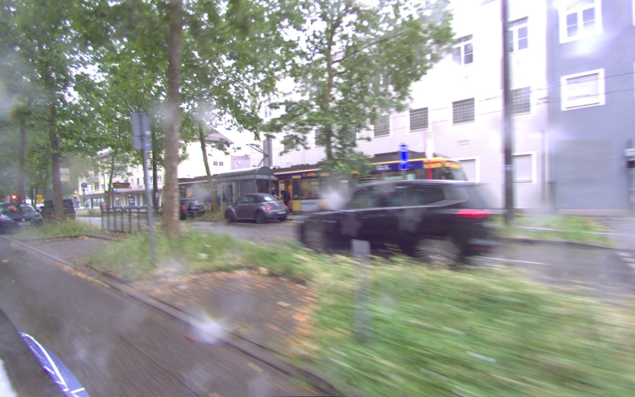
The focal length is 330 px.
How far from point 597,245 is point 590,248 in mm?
177

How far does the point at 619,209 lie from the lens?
54.2 feet

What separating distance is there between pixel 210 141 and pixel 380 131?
41.9ft

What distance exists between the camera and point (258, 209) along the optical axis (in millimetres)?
16364

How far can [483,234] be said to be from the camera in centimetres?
547

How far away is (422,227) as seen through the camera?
5.90 meters

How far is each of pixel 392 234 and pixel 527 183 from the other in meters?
16.8

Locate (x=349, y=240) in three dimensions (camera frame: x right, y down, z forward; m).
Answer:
(0.79, 0.89, 7.01)

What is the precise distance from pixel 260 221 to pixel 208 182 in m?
5.89

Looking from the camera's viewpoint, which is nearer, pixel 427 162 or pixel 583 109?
pixel 427 162

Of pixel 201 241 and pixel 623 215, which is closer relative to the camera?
pixel 201 241

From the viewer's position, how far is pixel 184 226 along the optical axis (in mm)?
7938

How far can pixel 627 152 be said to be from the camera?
16208 millimetres

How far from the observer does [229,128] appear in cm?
2427

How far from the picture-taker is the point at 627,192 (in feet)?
53.6

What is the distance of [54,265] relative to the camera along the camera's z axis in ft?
24.1

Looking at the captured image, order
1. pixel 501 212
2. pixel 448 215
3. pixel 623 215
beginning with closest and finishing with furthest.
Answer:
pixel 501 212, pixel 448 215, pixel 623 215

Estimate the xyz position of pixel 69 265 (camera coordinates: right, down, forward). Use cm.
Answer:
(-542, 148, 736)

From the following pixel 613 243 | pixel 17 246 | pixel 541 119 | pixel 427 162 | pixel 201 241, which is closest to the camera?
pixel 201 241

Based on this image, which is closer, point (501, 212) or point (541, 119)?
point (501, 212)

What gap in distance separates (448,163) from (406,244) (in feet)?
31.6

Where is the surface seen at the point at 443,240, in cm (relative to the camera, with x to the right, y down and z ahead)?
(228, 73, 575)

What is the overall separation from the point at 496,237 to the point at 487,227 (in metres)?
0.20
